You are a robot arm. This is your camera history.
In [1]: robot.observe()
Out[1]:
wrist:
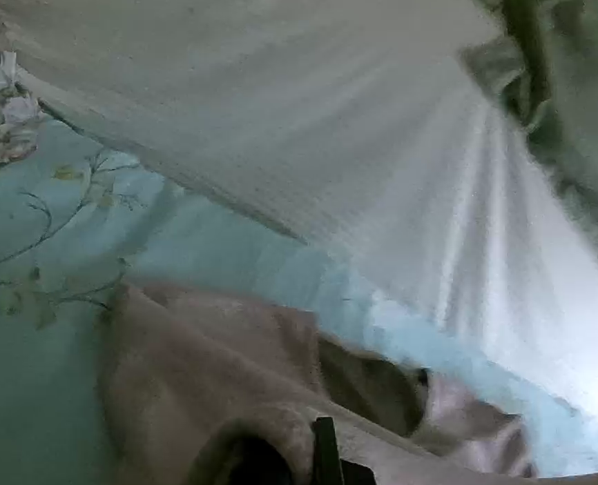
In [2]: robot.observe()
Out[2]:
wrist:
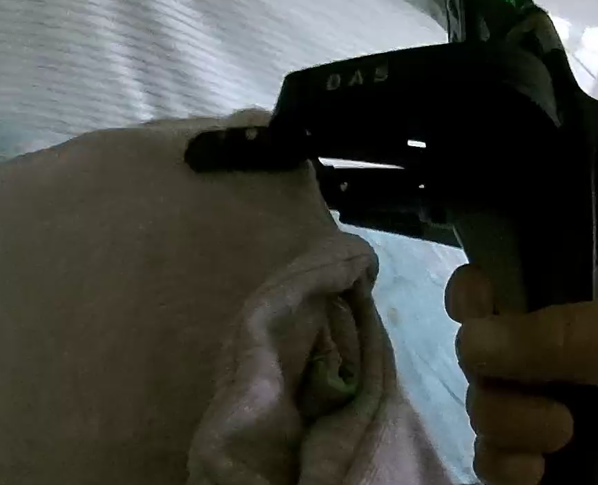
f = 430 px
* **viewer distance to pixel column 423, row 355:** 31.4 centimetres
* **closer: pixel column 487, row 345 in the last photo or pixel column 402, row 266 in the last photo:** pixel column 487, row 345 in the last photo
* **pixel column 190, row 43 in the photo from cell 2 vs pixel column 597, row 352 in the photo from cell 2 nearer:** pixel column 597, row 352 in the photo from cell 2
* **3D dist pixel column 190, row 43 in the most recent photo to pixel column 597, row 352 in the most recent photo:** 43.7 centimetres
